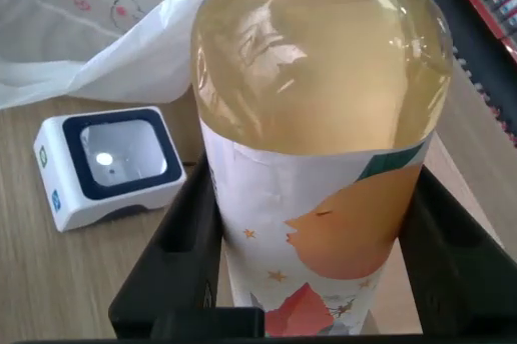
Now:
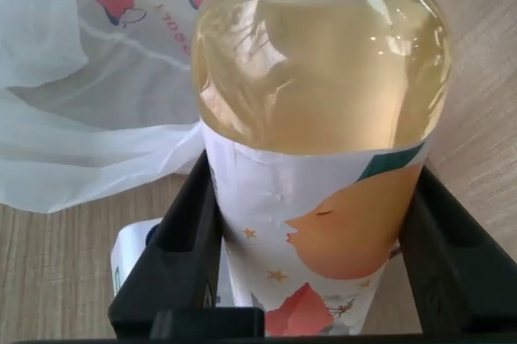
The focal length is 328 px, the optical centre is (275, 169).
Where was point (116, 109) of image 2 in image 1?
[22, 48]
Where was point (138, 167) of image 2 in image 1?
[50, 85]
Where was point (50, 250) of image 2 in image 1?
out of view
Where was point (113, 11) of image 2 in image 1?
out of view
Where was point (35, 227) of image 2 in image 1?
out of view
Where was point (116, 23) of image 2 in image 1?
out of view
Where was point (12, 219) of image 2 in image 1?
out of view
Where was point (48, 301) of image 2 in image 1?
out of view
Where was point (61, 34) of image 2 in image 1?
out of view
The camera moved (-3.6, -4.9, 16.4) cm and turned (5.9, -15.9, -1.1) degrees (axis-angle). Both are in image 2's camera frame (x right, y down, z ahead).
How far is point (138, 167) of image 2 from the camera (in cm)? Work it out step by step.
Same point in image 1: (50, 85)
Lens distortion: small
With the camera's turn undone = (50, 85) rotated by (-5.9, 15.9, 1.1) degrees = (169, 126)
Disparity in y = 126 - 167 = -41 px
Pixels from centre = 126 - 169 = -43 px
Depth = (focal length * move down - pixels from centre * move ahead) / disparity = (328 * (-4.9) - (-43) * 16.4) / (-41) = (-1607.2 - (-705.2)) / (-41) = -902 / (-41) = 22.0 cm
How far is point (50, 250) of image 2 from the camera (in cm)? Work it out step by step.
Same point in image 1: out of view, so can't triangulate
Estimated depth: about 20.6 cm
